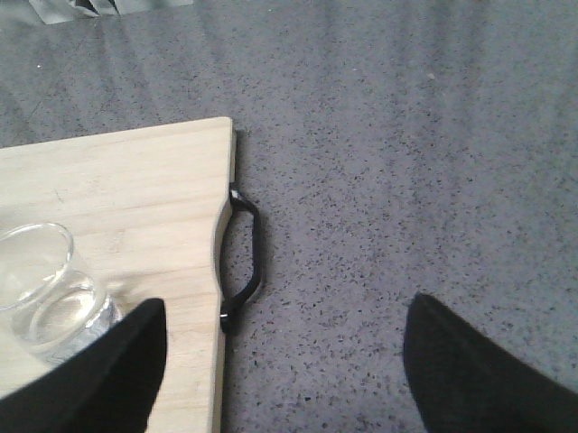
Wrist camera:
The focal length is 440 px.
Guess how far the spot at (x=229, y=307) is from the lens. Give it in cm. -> That's 24.1cm.
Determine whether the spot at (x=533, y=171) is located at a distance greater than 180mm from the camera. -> Yes
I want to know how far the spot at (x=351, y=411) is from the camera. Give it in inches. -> It's about 8.3in away.
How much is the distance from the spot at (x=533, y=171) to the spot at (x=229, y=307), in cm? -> About 22.2cm apart.
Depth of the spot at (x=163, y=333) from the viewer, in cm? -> It's roughly 11.1cm from the lens.
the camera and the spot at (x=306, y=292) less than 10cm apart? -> No
